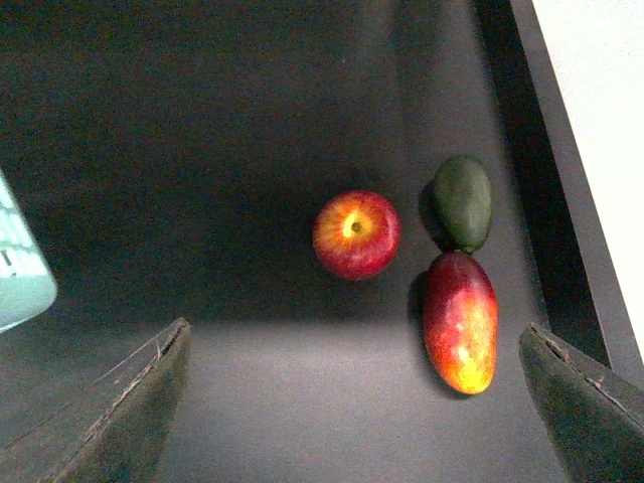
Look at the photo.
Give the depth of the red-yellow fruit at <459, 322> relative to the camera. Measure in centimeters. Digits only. 33.6
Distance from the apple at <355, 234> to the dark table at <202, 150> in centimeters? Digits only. 22.0
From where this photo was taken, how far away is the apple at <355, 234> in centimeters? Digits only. 35.0
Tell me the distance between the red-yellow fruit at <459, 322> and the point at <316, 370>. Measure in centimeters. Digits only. 13.4
